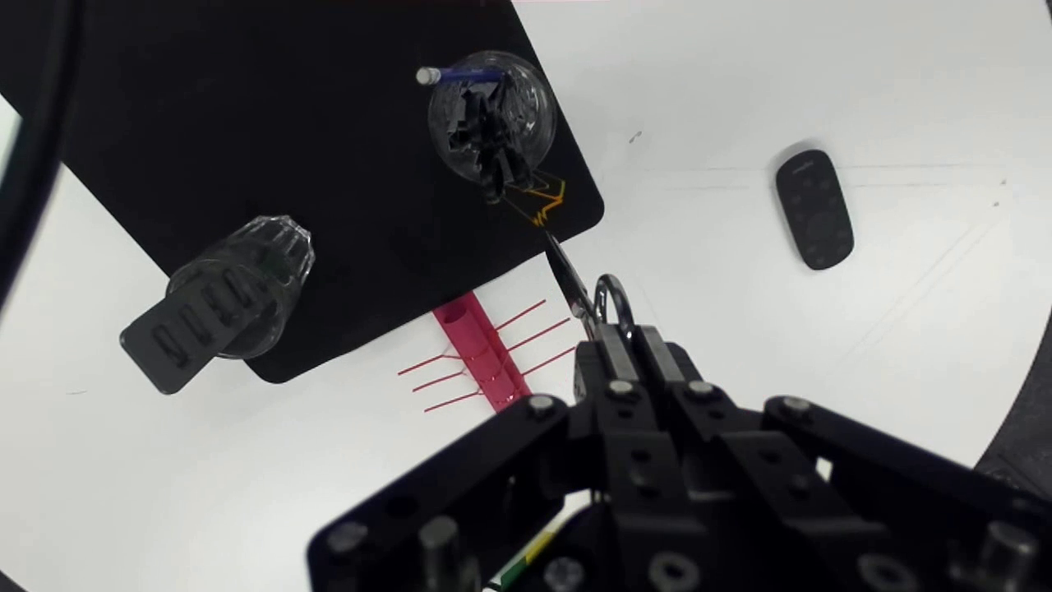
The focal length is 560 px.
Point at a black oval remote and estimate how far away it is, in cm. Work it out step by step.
Position in the image: (805, 179)
Opposite edges: (787, 219), (843, 200)
Size in pixels = sqrt((843 - 787)^2 + (219 - 200)^2) = 59 px
Real size: about 5.1 cm
Distance = focal length * real size / size in pixels = 560 * 5.1 / 59 = 48.4 cm
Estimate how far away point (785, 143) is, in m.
0.486
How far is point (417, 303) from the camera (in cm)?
53.3
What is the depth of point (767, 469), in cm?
9.3
